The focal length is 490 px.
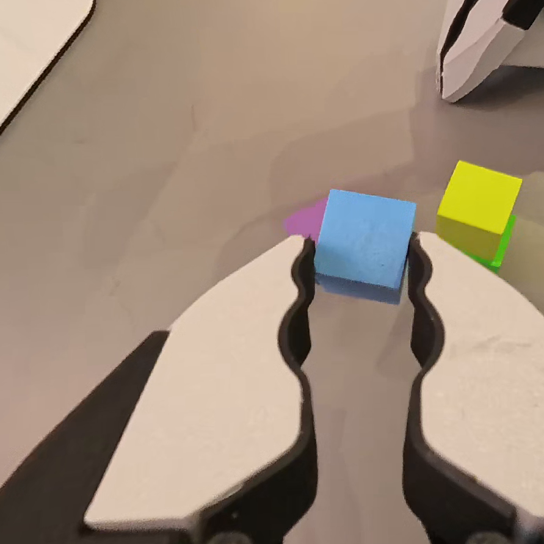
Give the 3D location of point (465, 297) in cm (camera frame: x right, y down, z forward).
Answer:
(4.1, 0.5, 9.5)

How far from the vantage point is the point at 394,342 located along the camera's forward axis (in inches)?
8.37

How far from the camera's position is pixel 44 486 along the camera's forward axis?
0.072 metres

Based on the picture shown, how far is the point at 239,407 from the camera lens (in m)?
0.079

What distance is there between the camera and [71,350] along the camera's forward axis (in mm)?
259

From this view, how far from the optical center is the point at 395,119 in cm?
25.6

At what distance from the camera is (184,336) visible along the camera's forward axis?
0.096 m

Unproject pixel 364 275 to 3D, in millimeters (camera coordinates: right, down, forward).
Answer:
(26, 1, 130)

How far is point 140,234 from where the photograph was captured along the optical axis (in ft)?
0.898

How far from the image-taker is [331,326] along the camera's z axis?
224 mm

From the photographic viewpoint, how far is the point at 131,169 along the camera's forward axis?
29.2 centimetres

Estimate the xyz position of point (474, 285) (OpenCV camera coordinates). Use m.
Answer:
(0.044, 0.003, 0.099)
